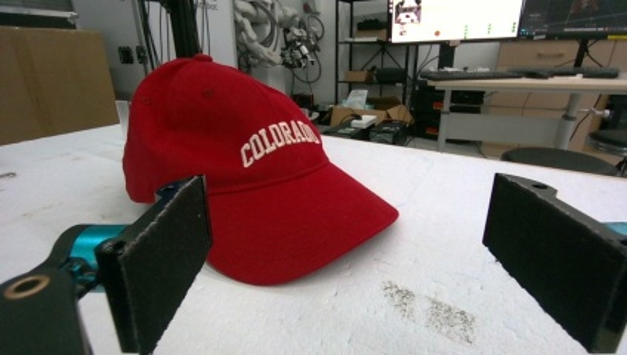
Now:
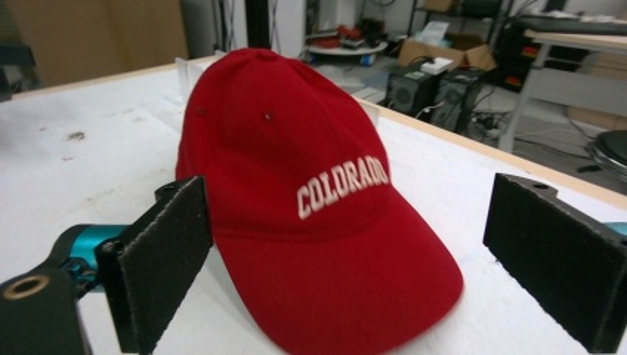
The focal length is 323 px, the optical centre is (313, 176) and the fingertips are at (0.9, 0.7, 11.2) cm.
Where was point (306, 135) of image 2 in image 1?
[243, 102]
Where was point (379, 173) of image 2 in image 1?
[311, 136]
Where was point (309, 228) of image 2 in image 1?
[255, 176]
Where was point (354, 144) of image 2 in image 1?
[285, 110]
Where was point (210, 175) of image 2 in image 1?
[158, 147]
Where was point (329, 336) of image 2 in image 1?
[282, 255]
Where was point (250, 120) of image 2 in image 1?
[192, 98]
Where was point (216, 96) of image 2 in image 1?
[160, 90]
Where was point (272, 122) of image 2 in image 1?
[212, 96]
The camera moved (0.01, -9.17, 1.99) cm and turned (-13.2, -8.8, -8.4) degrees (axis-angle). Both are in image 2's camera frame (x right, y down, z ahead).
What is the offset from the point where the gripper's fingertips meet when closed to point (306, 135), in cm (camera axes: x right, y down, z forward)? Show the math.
Match in image 1: (243, 102)
Lens distortion: small
With the camera's turn undone = (243, 102) rotated by (13.2, 8.8, 8.4) degrees = (308, 14)
Shift in y = 14 - 135 = -121 px
Pixels from centre = 14 - 176 = -162 px
Depth = (focal length * move down - pixels from centre * move ahead) / shift = (323 * (-9.17) - (-162) * 1.99) / (-121) = (-2961.91 - (-322.38)) / (-121) = -2639.53 / (-121) = 21.8 cm
Right of the camera = (x - centre x) * depth / focal length = (306 - 313) * 21.8 / 323 = -0.5 cm
Down from the camera = (y - centre y) * depth / focal length = (135 - 176) * 21.8 / 323 = -2.8 cm
Offset = (right, down, depth) - fingertips = (-0.5, -2.8, 21.8) - (0.9, 0.7, 11.2) = (-1.4, -3.5, 10.6) cm
Between the fingers? no
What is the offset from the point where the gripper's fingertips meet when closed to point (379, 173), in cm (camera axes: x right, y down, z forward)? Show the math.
Match in image 1: (311, 136)
Lens distortion: small
With the camera's turn undone = (311, 136) rotated by (13.2, 8.8, 8.4) degrees = (374, 60)
Shift in y = 60 - 173 = -113 px
Pixels from centre = 60 - 176 = -116 px
Depth = (focal length * move down - pixels from centre * move ahead) / shift = (323 * (-9.17) - (-116) * 1.99) / (-113) = (-2961.91 - (-230.84)) / (-113) = -2731.07 / (-113) = 24.2 cm
Right of the camera = (x - centre x) * depth / focal length = (379 - 313) * 24.2 / 323 = 4.9 cm
Down from the camera = (y - centre y) * depth / focal length = (173 - 176) * 24.2 / 323 = -0.2 cm
Offset = (right, down, depth) - fingertips = (4.9, -0.2, 24.2) - (0.9, 0.7, 11.2) = (4.0, -0.9, 13.0) cm
Between the fingers? no
